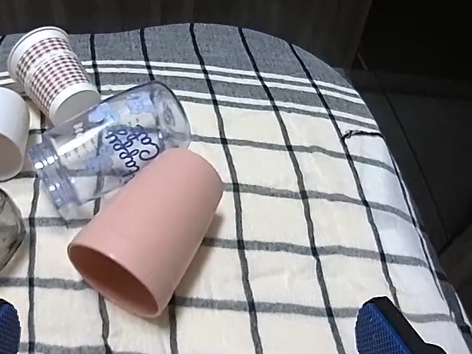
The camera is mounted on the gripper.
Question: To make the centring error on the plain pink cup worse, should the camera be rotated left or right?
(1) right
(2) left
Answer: 1

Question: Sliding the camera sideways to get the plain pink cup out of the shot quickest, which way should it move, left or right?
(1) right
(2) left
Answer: 1

